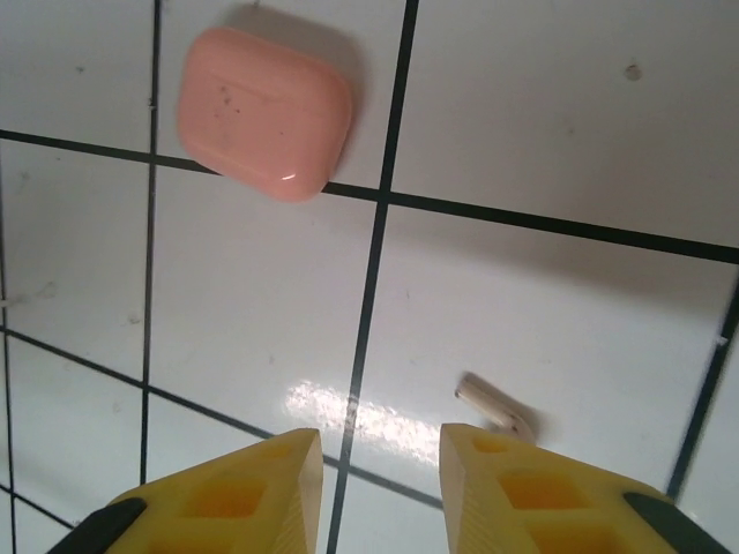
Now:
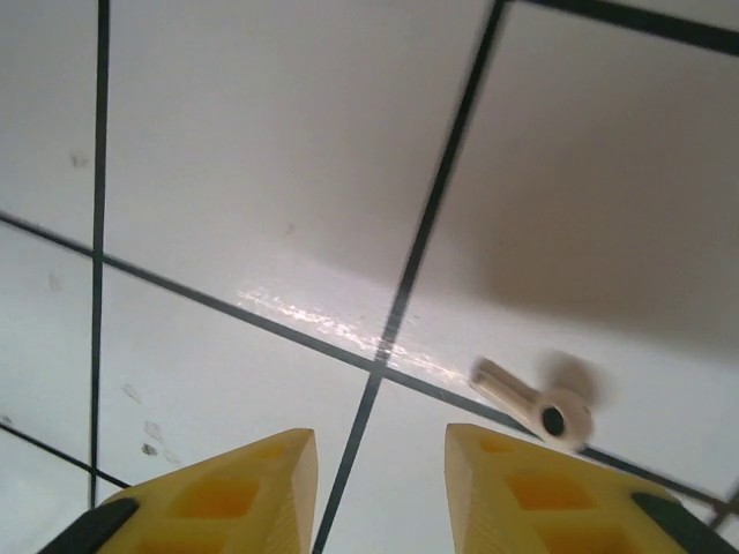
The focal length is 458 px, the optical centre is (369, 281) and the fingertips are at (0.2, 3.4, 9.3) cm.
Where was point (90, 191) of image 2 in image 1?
[141, 341]
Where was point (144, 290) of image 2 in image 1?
[178, 411]
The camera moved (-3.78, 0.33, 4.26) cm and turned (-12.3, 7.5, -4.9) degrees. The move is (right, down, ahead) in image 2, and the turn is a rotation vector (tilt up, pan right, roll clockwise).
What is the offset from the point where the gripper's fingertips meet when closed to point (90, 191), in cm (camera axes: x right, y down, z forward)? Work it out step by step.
Same point in image 1: (141, 341)
Lens distortion: small
With the camera's turn undone = (141, 341) rotated by (12.3, -7.5, 4.9) degrees = (60, 219)
Shift in x = 60 - 90 = -30 px
Pixels from centre = 60 - 369 = -309 px
Depth = (focal length · move right - pixels from centre · move ahead) / shift = (458 · (-3.78) - (-309) · 4.26) / (-30) = (-1731.24 - (-1316.34)) / (-30) = -414.9 / (-30) = 13.8 cm
Right of the camera = (x - centre x) · depth / focal length = (90 - 369) · 13.8 / 458 = -8.4 cm
Down from the camera = (y - centre y) · depth / focal length = (191 - 281) · 13.8 / 458 = -2.7 cm
Offset = (right, down, depth) - fingertips = (-8.4, -2.7, 13.8) - (0.2, 3.4, 9.3) = (-8.6, -6.1, 4.5) cm
Would closing now pinch that exact spot? no
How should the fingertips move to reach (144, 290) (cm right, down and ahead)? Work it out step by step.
Same point in image 1: (178, 411)
Lens distortion: small
With the camera's turn undone = (178, 411) rotated by (12.3, -7.5, 4.9) degrees = (104, 295)
Shift in x = 104 - 144 = -40 px
Pixels from centre = 104 - 369 = -265 px
Depth = (focal length · move right - pixels from centre · move ahead) / shift = (458 · (-3.78) - (-265) · 4.26) / (-40) = (-1731.24 - (-1128.9)) / (-40) = -602.34 / (-40) = 15.1 cm
Right of the camera = (x - centre x) · depth / focal length = (144 - 369) · 15.1 / 458 = -7.4 cm
Down from the camera = (y - centre y) · depth / focal length = (290 - 281) · 15.1 / 458 = 0.3 cm
Offset = (right, down, depth) - fingertips = (-7.4, 0.3, 15.1) - (0.2, 3.4, 9.3) = (-7.6, -3.1, 5.8) cm
Would closing now pinch that exact spot? no
